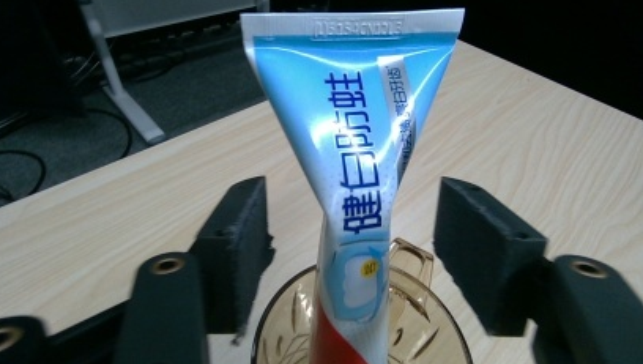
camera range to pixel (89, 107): 137.6 cm
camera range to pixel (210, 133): 34.2 cm
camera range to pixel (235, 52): 182.2 cm
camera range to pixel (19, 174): 111.4 cm
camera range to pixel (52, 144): 121.9 cm
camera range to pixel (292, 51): 8.4 cm
